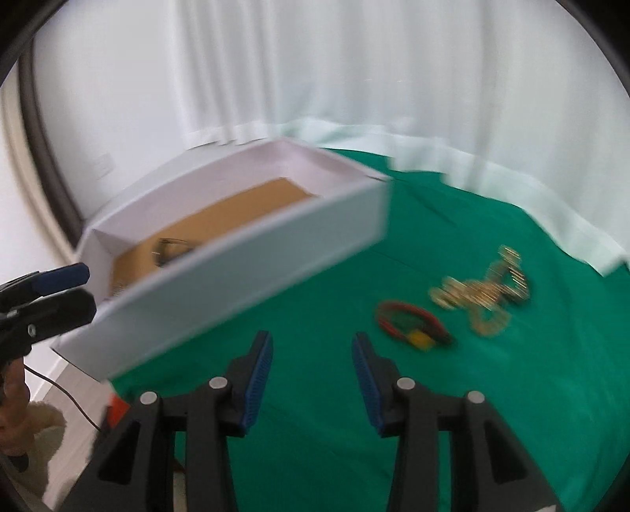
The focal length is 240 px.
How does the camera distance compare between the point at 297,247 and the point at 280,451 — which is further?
the point at 297,247

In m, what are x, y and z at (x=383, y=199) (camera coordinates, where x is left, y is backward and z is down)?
(-0.100, -0.311, -0.100)

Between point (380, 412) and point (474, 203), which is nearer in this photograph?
point (380, 412)

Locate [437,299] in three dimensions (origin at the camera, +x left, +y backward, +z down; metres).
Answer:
(-0.155, -0.266, 0.035)

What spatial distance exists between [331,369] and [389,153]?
0.512 metres

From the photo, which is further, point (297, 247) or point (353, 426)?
point (297, 247)

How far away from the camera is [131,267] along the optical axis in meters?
0.375

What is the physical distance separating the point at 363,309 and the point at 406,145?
1.397 ft

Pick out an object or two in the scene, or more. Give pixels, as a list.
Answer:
- red bracelet (409, 321)

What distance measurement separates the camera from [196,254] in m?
0.220

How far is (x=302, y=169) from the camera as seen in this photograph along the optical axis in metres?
0.452

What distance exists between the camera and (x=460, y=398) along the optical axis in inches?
2.64

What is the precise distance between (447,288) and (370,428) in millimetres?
196

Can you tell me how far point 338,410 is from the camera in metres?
0.197

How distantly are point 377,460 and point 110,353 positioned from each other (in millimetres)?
317

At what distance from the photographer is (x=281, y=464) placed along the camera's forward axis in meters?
0.162

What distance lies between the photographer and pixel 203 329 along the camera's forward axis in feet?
0.891

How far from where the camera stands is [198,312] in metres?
0.257
